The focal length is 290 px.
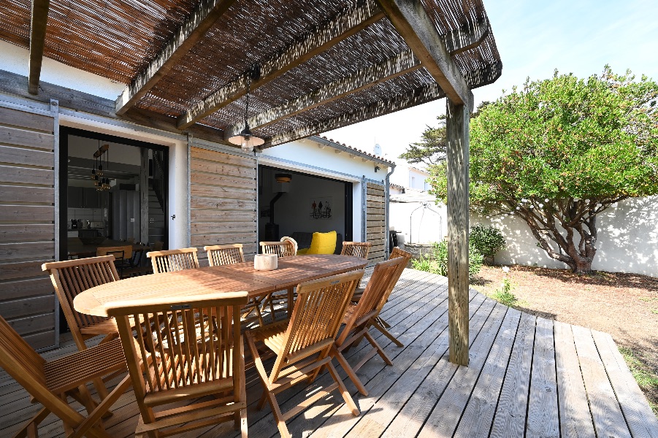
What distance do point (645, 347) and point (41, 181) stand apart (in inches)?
259

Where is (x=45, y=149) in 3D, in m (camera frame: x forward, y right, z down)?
(2.66, -2.60, -0.64)

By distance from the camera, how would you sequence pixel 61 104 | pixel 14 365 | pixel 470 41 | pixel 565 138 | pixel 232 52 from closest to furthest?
pixel 14 365
pixel 470 41
pixel 232 52
pixel 61 104
pixel 565 138

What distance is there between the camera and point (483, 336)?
9.87 feet

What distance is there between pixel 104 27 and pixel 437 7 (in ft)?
7.50

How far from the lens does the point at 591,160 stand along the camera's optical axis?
5.52 m

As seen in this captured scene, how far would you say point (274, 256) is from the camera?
8.35 ft

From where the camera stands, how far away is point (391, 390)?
2002 millimetres

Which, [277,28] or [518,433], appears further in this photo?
[277,28]

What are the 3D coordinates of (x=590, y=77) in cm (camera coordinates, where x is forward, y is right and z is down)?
(607, 546, -297)

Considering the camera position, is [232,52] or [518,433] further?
[232,52]

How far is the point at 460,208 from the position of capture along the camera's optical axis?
7.93 feet

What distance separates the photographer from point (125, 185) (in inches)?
344

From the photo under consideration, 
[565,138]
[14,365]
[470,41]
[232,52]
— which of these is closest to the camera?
[14,365]

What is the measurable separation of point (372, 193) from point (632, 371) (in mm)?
5518

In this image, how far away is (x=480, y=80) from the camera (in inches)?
97.0

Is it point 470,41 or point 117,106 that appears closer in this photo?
point 470,41

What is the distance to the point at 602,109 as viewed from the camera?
5.77 m

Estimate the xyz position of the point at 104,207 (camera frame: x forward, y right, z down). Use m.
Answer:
(9.54, -7.36, -0.37)

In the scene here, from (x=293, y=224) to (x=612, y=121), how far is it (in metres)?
8.65

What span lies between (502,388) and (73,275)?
310 centimetres

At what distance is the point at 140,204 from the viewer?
773cm

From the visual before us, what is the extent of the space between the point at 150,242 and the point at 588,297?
31.9ft
